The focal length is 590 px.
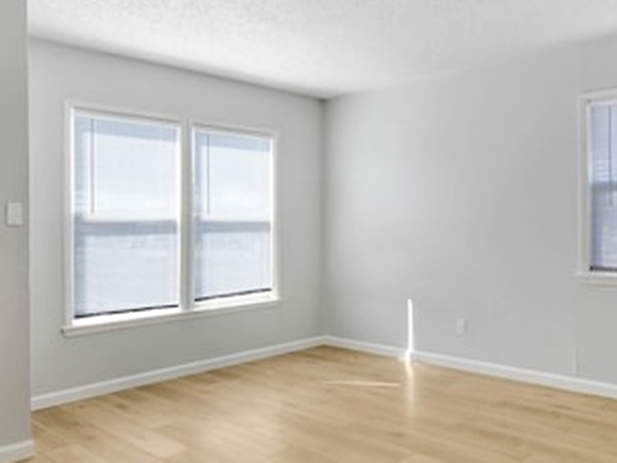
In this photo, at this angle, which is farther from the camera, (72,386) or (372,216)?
(372,216)

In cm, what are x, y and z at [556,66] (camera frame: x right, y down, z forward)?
(189, -128, 469)

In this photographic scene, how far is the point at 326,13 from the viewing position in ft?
12.2

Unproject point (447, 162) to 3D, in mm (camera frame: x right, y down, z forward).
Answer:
(1214, -617, 5341)

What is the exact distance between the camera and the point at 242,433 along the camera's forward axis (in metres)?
3.66

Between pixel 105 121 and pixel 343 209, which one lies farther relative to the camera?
pixel 343 209

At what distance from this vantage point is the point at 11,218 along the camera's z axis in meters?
3.13

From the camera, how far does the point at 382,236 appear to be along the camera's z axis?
19.2 ft

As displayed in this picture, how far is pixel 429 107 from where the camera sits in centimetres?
546

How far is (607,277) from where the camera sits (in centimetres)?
447

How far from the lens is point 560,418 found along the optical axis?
402cm

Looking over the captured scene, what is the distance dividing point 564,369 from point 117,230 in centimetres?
360

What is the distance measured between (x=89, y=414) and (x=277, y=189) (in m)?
2.78

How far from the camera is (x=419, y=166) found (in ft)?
18.2

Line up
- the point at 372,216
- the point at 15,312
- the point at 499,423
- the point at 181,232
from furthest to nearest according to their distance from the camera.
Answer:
the point at 372,216, the point at 181,232, the point at 499,423, the point at 15,312

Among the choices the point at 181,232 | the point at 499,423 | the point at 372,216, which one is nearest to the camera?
the point at 499,423

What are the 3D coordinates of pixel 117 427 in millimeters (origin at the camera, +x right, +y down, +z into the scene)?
(-1216, 1234, 3700)

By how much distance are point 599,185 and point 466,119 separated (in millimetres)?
1199

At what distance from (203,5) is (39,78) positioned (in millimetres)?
1430

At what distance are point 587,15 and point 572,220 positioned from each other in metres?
1.50

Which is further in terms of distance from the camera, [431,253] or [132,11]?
[431,253]

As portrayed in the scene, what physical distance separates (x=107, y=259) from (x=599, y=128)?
3834mm

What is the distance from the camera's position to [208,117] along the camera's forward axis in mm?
5167
